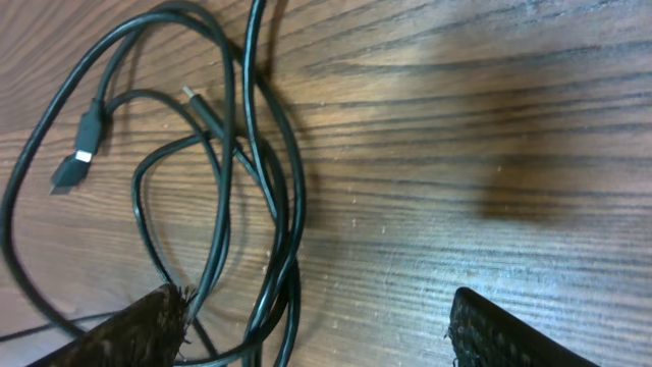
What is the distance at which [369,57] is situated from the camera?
118 mm

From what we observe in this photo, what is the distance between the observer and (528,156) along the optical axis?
105mm

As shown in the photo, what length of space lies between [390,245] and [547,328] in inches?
2.44

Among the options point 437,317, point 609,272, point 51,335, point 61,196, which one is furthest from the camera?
point 51,335

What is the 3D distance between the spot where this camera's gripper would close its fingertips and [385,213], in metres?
0.051

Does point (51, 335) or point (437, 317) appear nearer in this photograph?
point (437, 317)

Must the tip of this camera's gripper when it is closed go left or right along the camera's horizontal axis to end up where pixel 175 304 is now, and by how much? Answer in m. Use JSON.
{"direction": "left", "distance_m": 0.038}

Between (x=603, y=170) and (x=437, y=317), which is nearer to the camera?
(x=603, y=170)

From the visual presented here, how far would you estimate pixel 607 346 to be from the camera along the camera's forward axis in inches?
4.35

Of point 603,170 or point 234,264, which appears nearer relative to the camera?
point 603,170

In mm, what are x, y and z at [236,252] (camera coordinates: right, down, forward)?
(-47, 39, 181)

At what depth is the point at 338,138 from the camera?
0.437ft

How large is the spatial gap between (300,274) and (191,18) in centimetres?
12.9

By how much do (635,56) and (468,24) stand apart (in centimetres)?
4.3

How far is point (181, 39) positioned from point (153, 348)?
13.5cm

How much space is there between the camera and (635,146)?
0.303 feet

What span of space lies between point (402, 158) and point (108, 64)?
16.7 centimetres

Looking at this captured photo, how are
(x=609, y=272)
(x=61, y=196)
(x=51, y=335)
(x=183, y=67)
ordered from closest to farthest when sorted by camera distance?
1. (x=609, y=272)
2. (x=183, y=67)
3. (x=61, y=196)
4. (x=51, y=335)

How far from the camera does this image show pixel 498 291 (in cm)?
12.2

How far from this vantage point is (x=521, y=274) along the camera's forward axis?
0.116 meters

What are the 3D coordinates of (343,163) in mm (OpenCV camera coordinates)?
(8, -7, 135)

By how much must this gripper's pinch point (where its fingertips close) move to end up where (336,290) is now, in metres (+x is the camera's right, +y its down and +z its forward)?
(0.007, 0.016, 0.062)

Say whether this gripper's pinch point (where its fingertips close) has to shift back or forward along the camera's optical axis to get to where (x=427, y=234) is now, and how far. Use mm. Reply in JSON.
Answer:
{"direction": "forward", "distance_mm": 33}

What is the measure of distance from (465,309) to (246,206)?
114 mm

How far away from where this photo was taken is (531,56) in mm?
97

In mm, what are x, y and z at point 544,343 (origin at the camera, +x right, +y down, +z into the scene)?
(43, 31, 64)

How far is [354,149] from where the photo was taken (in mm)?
131
